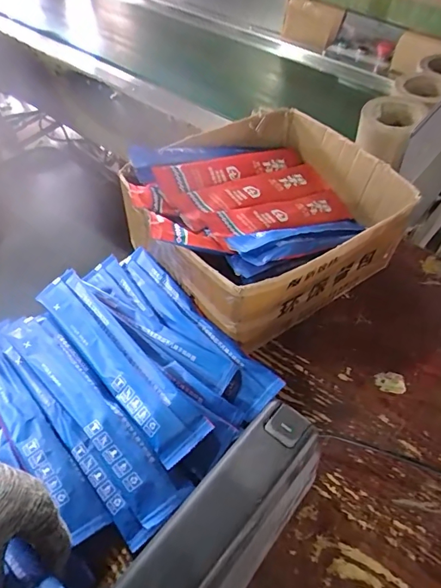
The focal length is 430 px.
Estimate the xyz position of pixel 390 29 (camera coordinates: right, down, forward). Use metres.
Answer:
(0.409, -0.638, 1.030)

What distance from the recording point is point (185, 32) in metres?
1.199

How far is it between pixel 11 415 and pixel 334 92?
1.028 meters

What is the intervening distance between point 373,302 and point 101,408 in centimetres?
40.2

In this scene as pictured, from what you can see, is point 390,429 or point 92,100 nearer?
point 390,429

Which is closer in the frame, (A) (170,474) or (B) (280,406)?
(B) (280,406)

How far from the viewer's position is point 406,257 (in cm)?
68.3

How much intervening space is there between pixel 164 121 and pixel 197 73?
27.4 cm

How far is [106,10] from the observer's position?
1.444m

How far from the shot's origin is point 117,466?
403mm

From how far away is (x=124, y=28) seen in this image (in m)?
1.376

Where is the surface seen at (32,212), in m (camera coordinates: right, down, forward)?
(-0.792, -0.345, 1.799)

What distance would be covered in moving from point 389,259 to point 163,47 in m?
1.030

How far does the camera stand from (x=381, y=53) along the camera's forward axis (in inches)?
44.15

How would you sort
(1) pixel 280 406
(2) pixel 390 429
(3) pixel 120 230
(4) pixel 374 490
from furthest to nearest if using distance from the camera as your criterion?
(3) pixel 120 230, (2) pixel 390 429, (4) pixel 374 490, (1) pixel 280 406

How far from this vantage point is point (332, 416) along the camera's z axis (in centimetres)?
51.1

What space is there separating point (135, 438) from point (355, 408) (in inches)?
10.42

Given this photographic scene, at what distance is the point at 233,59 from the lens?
42.59 inches

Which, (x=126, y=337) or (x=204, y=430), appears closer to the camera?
(x=204, y=430)

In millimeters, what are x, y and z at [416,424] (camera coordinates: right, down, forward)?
(232, 155, 508)

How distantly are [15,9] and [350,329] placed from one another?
176.4cm

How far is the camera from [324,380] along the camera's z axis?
54.0 cm

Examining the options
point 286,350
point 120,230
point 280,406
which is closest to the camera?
point 280,406
